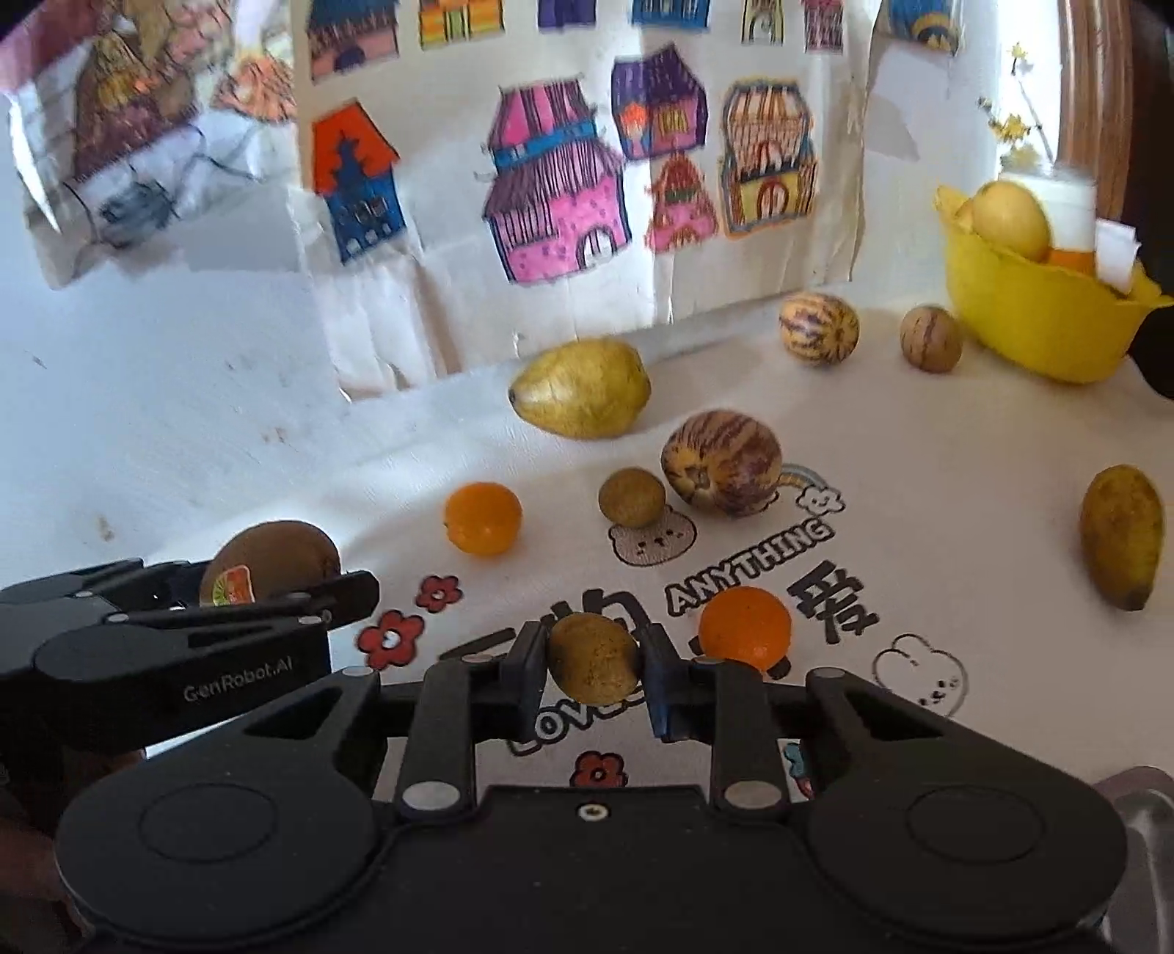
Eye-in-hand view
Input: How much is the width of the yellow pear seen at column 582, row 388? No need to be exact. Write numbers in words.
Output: Fifty-two millimetres.
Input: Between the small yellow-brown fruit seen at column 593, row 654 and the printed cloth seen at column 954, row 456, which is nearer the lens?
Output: The small yellow-brown fruit.
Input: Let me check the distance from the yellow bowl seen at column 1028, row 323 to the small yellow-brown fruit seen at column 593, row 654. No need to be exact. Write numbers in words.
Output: Three hundred sixty-six millimetres.
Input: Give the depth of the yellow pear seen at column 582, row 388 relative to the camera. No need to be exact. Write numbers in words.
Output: Two hundred sixty-seven millimetres.
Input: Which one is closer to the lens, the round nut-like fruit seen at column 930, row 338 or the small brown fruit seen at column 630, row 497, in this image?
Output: The small brown fruit.
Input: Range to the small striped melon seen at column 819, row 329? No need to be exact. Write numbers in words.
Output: Three hundred four millimetres.
